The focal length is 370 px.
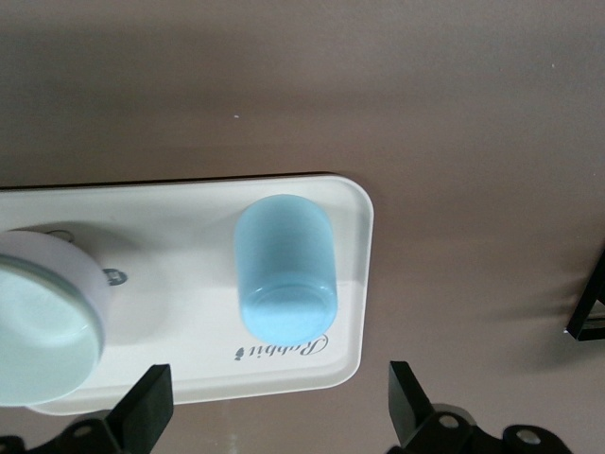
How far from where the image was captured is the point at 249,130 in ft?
0.784

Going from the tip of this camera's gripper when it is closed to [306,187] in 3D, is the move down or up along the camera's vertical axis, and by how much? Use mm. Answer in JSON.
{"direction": "up", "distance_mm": 93}

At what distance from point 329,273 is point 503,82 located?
0.173 m

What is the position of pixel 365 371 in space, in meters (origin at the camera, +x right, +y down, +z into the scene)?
(0.061, 0.142, 0.370)

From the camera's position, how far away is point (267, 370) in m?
0.349

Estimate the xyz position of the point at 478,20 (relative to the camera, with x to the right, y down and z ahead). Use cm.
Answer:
(10.6, -12.9, 22.2)

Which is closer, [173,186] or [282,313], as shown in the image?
[282,313]

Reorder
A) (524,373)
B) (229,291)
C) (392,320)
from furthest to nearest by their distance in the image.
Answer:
(524,373) > (392,320) > (229,291)

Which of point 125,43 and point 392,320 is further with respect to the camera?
point 392,320

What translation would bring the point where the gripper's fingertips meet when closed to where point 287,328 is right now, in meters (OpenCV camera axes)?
(0.000, -0.006, 0.046)

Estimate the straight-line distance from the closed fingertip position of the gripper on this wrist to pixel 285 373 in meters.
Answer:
0.205

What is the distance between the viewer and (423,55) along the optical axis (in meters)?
0.228

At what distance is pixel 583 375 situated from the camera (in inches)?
16.41

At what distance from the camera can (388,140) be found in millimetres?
253

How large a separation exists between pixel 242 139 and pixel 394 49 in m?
0.111

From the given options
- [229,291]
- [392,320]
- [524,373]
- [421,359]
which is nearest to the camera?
[229,291]

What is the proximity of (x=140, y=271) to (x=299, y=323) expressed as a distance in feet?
0.475

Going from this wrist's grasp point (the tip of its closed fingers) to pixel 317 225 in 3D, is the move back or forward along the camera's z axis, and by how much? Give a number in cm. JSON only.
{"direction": "forward", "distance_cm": 8.0}

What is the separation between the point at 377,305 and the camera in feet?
1.079

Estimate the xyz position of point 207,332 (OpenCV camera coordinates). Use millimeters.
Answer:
(-85, 88, 318)

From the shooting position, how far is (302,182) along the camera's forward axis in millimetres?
259

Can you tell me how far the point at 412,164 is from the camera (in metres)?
0.264

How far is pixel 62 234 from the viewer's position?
10.15 inches

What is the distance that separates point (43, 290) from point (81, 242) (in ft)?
0.192

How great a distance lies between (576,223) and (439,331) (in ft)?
0.496

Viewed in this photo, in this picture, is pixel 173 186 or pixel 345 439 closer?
pixel 173 186

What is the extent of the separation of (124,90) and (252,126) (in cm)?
7.9
